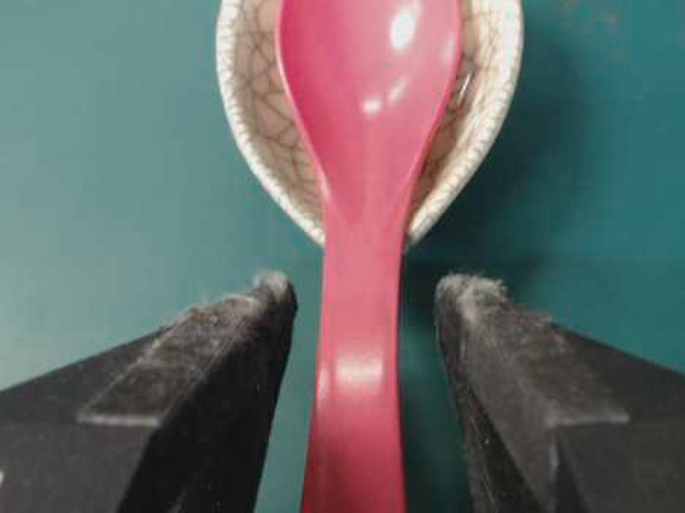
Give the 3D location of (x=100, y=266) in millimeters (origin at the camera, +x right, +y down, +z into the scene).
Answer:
(-52, 2, 208)

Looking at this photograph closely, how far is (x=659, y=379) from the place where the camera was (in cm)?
10.1

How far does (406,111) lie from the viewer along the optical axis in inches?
7.60

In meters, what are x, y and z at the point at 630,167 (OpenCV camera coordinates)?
(0.063, -0.019, 0.204)

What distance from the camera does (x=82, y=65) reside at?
0.773 feet

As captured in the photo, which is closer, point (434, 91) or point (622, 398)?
point (622, 398)

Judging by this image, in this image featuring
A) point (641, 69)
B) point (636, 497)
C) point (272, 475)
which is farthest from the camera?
point (641, 69)

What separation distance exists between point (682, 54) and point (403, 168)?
79 mm

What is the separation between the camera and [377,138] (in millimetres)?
191

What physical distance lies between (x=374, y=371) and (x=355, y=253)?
0.02m

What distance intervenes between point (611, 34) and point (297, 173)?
8.6cm

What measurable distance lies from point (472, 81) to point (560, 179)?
0.03 m

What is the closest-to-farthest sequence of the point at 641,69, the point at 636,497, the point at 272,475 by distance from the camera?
1. the point at 636,497
2. the point at 272,475
3. the point at 641,69

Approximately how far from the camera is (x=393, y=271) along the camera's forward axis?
0.17 m

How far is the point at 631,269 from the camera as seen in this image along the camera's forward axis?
0.632ft

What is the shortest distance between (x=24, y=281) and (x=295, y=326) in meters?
0.06

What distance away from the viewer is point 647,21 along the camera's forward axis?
22.3 centimetres

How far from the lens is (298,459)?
0.18m

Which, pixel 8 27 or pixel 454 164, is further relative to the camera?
pixel 8 27

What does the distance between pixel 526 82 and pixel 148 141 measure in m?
0.09

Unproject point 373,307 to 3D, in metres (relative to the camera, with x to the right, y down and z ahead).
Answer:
(0.006, 0.009, 0.172)

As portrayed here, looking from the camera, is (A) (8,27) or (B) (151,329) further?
(A) (8,27)

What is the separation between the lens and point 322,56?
199 mm
